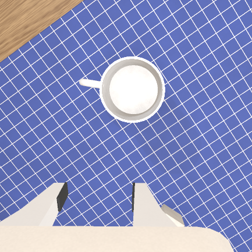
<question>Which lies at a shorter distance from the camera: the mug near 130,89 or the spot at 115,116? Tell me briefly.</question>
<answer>I'd say the spot at 115,116.</answer>
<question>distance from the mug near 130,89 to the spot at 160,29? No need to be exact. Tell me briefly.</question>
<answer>They're about 4 inches apart.</answer>
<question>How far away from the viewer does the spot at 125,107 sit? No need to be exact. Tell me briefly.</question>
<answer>I'd estimate 17 inches.</answer>
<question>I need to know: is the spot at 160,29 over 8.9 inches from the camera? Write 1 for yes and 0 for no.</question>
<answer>1</answer>
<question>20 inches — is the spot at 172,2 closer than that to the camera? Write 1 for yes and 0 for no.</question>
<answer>1</answer>
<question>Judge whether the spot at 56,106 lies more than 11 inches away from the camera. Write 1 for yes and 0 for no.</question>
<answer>1</answer>
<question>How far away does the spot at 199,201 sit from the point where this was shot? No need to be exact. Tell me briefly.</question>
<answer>Estimated at 18 inches.</answer>
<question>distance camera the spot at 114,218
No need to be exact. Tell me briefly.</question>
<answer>18 inches or so.</answer>
